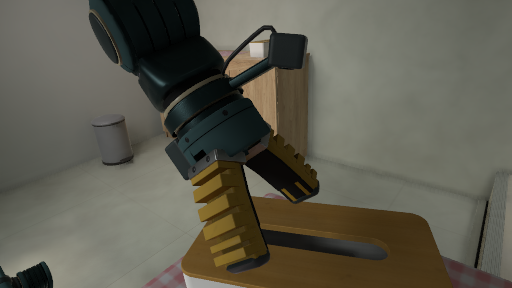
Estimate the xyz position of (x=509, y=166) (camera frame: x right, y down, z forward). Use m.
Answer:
(1.351, 0.120, 1.586)

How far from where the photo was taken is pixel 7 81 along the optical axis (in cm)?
201.2

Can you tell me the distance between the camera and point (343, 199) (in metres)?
1.812

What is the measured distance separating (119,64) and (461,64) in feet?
5.981

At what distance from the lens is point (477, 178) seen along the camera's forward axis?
1700 mm

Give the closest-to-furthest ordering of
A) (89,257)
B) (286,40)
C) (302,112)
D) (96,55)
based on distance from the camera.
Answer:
(286,40), (89,257), (302,112), (96,55)

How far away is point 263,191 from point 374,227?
1.663 meters

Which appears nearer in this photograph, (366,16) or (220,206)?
(220,206)

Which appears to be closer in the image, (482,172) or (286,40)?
(286,40)

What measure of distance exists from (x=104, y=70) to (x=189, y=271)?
2.633m

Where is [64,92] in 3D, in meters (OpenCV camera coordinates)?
(-1.474, -0.396, 2.289)

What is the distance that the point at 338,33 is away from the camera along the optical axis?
192.4 centimetres

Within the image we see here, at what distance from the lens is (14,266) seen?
144.4 cm

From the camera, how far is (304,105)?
2.210m

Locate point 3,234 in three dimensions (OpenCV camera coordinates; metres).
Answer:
(-1.424, 0.510, 1.678)

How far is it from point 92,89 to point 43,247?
52.98 inches

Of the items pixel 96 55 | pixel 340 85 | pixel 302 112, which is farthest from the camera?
pixel 96 55

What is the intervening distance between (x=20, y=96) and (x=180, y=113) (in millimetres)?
2477

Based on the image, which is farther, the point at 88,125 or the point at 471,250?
the point at 88,125

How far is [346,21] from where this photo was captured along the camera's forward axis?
1.867 m

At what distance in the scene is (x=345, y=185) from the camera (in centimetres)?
195.7

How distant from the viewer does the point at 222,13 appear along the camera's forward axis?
2.478 meters

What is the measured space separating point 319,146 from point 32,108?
213.4 cm
